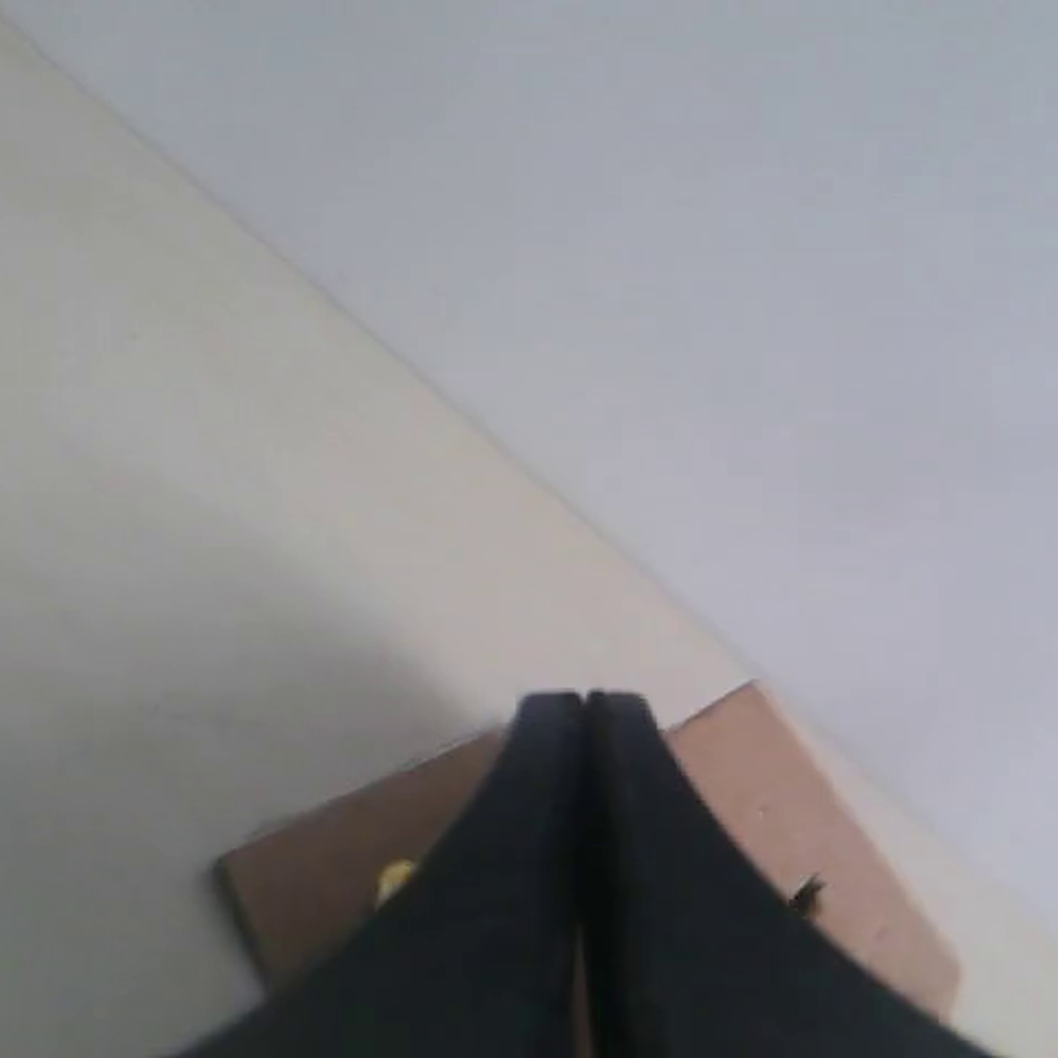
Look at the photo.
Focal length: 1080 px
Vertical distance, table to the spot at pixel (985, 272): 29 cm
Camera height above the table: 27 cm
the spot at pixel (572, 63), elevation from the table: 21 cm
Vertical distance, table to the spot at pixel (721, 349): 15 cm
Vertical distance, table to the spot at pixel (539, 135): 17 cm
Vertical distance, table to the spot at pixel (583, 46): 22 cm
